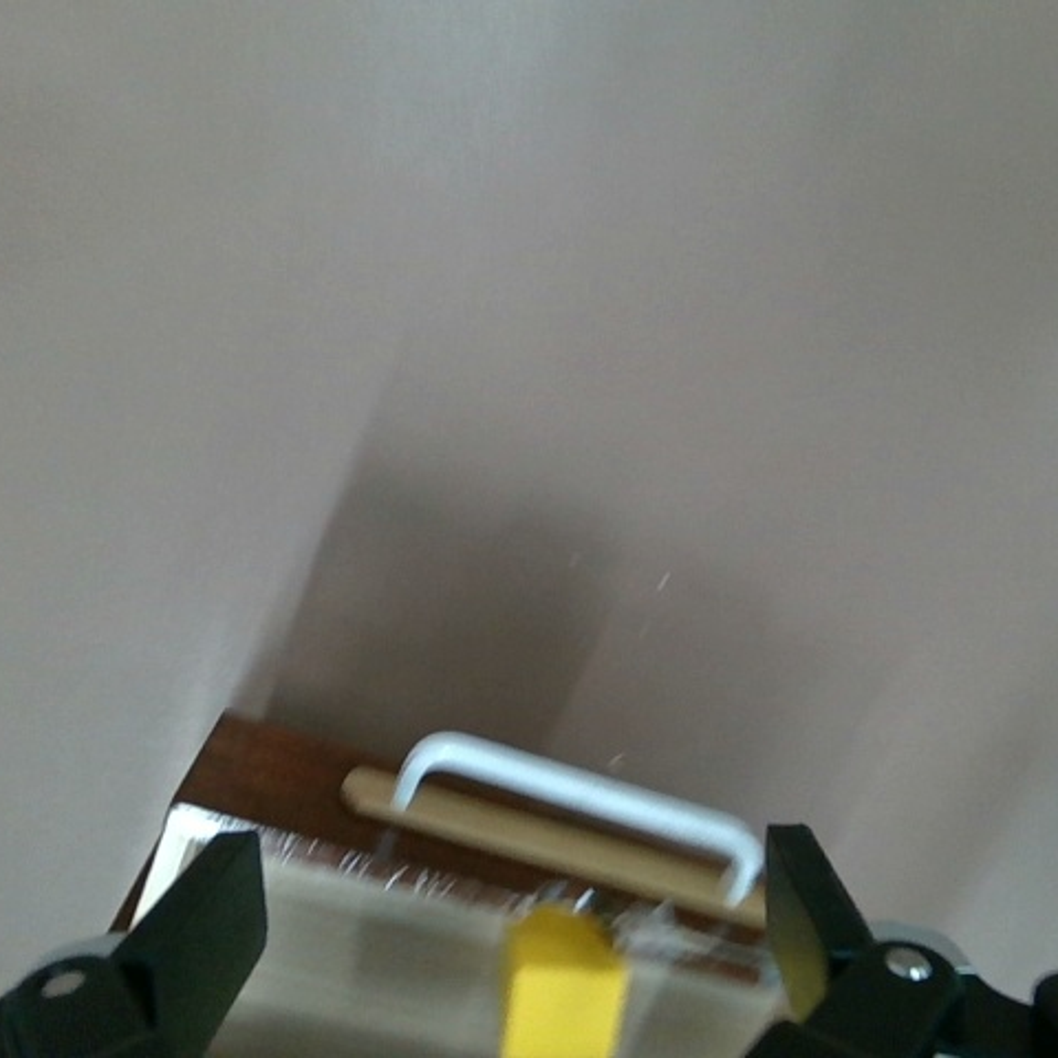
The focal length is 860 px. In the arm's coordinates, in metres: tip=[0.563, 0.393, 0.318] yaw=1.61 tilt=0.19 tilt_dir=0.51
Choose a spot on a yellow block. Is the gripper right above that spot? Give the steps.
Yellow block: at (565, 975)
Going straight down, the gripper lands at: (496, 476)
Error right in the image ≈ 0.021 m
Error up in the image ≈ -0.182 m
Image right, in the arm's axes = (cos(yaw), sin(yaw)) = (cos(1.61), sin(1.61)) = (-0.039, 0.999)
Image up, in the arm's axes = (-sin(yaw), cos(yaw)) = (-0.999, -0.039)
Move = error right × image right + error up × image up = 0.021 × (-0.039, 0.999) + (-0.182) × (-0.999, -0.039) = (0.181, 0.028) m
New position = tip + move = (0.563, 0.393) + (0.181, 0.028) = (0.744, 0.421) m
Distance to move = √(0.181² + 0.028²) = 0.183 m
Lined up (within 0.02 m)? 0.183 ≥ 0.02, so no
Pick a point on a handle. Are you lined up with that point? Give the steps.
Handle: at (448, 750)
Going straight down, the gripper lands at: (496, 476)
Error right in the image ≈ -0.023 m
Error up in the image ≈ -0.080 m
Image right, in the arm's axes = (cos(yaw), sin(yaw)) = (cos(1.61), sin(1.61)) = (-0.039, 0.999)
Image up, in the arm's axes = (-sin(yaw), cos(yaw)) = (-0.999, -0.039)
Move = error right × image right + error up × image up = -0.023 × (-0.039, 0.999) + (-0.080) × (-0.999, -0.039) = (0.081, -0.020) m
New position = tip + move = (0.563, 0.393) + (0.081, -0.020) = (0.644, 0.373) m
Distance to move = √(0.081² + (-0.020)²) = 0.083 m
Lined up (within 0.02 m)? 0.083 ≥ 0.02, so no
